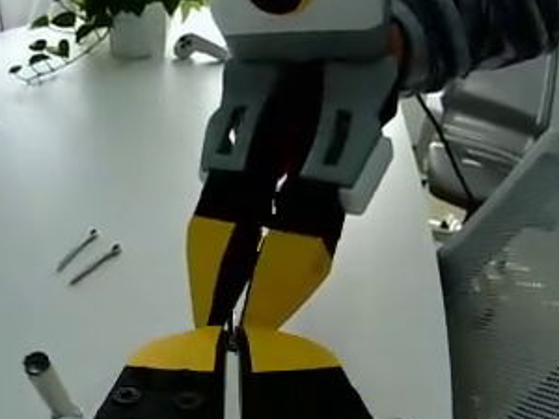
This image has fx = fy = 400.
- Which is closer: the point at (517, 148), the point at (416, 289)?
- the point at (416, 289)
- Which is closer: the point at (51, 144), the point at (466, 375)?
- the point at (466, 375)
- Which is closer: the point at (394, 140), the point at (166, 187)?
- the point at (166, 187)
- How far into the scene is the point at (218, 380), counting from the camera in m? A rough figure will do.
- 0.09 metres
